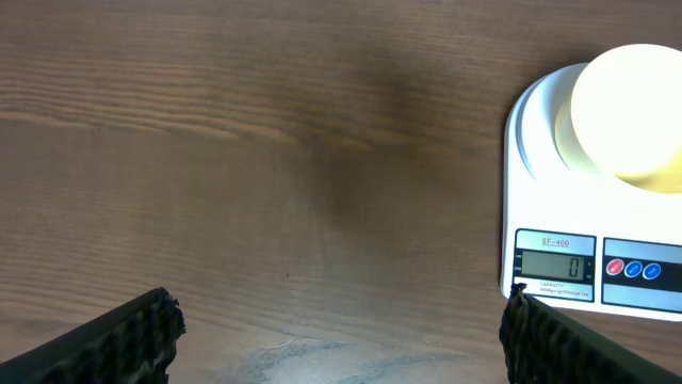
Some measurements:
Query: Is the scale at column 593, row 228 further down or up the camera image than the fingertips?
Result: up
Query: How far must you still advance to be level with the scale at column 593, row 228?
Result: 17.7cm
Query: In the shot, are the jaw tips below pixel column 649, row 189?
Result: yes
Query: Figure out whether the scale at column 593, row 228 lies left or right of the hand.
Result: right
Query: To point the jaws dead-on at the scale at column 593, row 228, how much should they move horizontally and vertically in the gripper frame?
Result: right by 21.1cm, then down by 8.4cm
